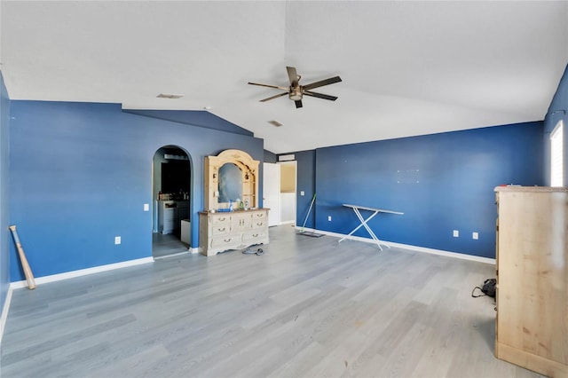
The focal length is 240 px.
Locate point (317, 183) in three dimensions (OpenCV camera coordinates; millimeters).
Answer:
(902, -156, 6492)

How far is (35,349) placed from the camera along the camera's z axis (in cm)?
186

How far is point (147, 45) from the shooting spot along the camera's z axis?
2.06 meters

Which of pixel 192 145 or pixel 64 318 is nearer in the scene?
pixel 64 318

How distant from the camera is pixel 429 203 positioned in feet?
15.1

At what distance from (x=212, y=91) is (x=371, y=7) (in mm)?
2542

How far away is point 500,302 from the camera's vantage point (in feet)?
6.03

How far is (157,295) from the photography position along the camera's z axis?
9.14 feet

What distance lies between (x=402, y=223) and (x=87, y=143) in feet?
18.5

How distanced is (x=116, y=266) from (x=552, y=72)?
559 centimetres

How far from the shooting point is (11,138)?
2932mm

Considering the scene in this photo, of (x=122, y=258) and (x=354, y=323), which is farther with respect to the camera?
(x=122, y=258)

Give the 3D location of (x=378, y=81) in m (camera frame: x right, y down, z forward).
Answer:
(1.12, -1.28, 2.84)

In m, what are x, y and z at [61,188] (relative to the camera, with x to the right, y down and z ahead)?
(-3.02, -0.01, 3.25)

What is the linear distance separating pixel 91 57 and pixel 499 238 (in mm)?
3725

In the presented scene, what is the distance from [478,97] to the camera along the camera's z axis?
287cm

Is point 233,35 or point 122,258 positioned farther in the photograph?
point 122,258

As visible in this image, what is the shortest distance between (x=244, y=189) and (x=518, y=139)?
4.92 m

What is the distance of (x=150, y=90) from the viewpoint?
314cm

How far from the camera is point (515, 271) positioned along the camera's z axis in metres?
1.79

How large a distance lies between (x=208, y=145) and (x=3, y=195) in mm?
2933

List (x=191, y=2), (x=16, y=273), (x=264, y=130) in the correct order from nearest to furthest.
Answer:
(x=191, y=2) < (x=16, y=273) < (x=264, y=130)

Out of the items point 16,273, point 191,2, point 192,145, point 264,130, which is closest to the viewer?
point 191,2
